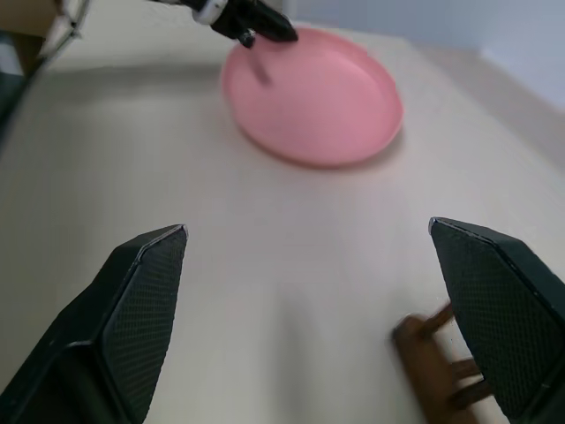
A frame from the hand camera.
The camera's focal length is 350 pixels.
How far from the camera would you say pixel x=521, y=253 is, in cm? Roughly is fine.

Around 7 cm.

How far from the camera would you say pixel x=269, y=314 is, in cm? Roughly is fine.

Around 22 cm.

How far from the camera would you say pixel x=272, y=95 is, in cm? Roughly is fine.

Around 38 cm.

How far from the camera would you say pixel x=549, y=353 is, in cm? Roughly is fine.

Around 6 cm.

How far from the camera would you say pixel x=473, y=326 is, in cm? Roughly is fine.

Around 8 cm.

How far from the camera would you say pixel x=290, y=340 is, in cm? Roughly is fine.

Around 21 cm.

